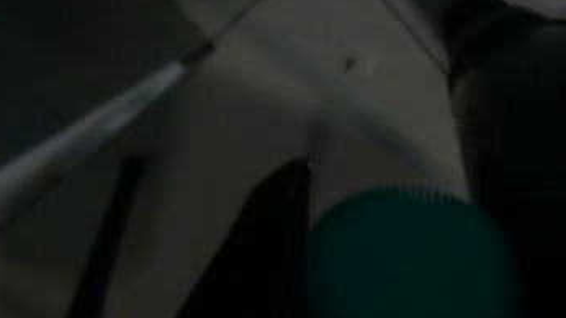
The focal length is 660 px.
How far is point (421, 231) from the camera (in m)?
0.09
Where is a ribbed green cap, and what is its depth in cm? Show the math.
Location: (409, 289)
Endpoints: (305, 310), (516, 314)
Size in pixels = sqrt((516 - 305)^2 + (314 - 310)^2) = 211 px
True size: about 2.6 cm
Depth = focal length * true size / size in pixels = 660 * 2.6 / 211 = 8.1 cm
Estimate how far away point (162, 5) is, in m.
0.61
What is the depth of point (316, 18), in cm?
64.1
